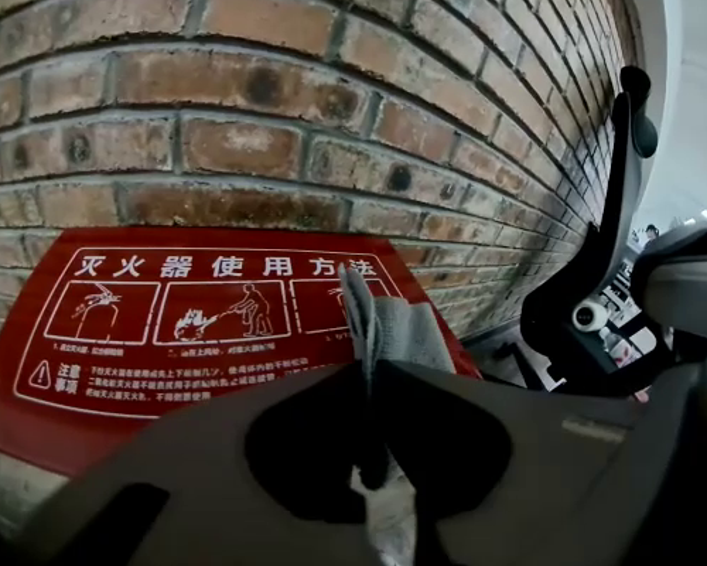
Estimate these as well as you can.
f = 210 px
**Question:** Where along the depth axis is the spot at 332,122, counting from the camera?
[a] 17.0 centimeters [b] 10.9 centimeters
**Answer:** [a]

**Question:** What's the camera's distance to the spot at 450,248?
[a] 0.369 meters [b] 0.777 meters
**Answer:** [a]

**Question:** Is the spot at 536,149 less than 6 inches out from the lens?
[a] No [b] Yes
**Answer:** [a]

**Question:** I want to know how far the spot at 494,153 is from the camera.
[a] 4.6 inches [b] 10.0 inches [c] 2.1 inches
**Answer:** [b]

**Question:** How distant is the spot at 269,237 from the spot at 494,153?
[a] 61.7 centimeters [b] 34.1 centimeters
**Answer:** [b]

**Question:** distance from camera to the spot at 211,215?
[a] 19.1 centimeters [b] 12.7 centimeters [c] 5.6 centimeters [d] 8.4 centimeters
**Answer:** [a]

